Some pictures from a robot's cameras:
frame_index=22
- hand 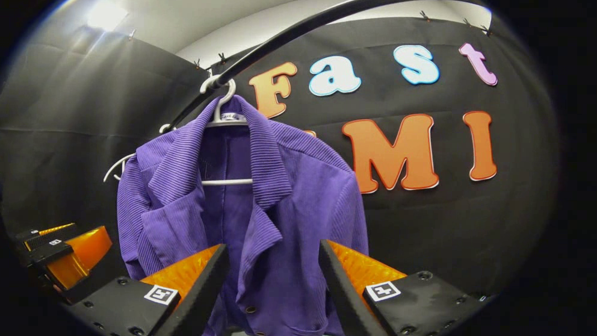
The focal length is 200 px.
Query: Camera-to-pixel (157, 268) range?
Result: Looks like 208 millimeters.
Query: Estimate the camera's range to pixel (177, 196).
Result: 243 millimeters or so.
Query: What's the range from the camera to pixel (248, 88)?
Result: The depth is 1094 millimeters.
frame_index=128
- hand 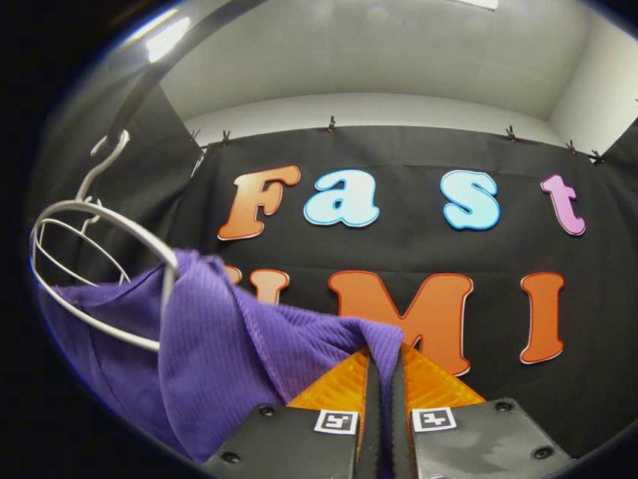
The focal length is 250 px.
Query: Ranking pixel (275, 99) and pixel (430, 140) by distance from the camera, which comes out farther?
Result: I think pixel (275, 99).
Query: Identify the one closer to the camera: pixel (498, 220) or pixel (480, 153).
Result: Pixel (498, 220).
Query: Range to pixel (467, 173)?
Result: Looks like 553 millimeters.
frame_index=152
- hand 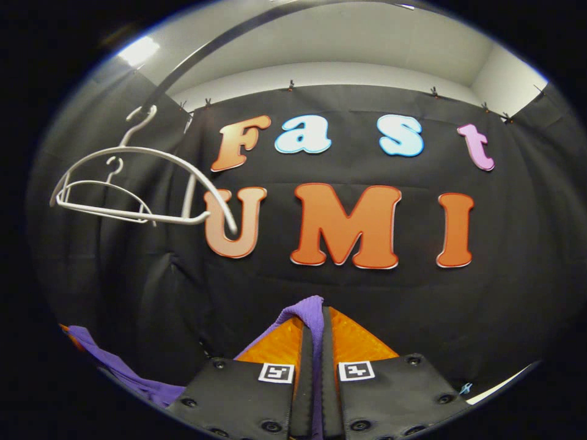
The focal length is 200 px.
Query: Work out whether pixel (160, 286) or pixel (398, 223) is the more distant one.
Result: Farther: pixel (160, 286)
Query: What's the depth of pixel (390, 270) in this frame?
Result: Somewhere near 630 millimeters.
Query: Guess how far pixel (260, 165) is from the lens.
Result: Roughly 872 millimeters.
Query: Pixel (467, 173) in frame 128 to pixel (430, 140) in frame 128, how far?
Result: Around 195 millimeters, point to point.
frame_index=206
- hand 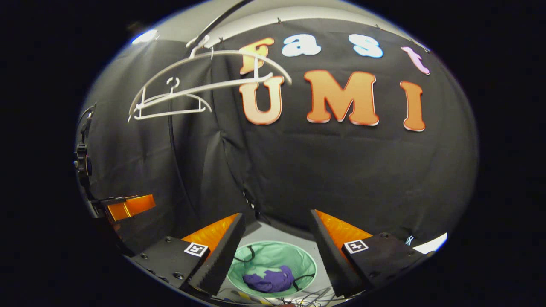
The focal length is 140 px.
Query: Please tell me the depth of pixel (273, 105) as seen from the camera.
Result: Pixel (273, 105) sits about 817 millimeters away.
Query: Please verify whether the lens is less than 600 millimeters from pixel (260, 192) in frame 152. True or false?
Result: False.
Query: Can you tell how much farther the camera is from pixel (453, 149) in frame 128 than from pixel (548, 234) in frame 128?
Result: Around 208 millimeters deeper.
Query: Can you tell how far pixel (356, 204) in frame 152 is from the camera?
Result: That's 711 millimeters.
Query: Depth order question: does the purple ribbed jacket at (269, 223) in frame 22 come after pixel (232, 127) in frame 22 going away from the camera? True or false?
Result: False.
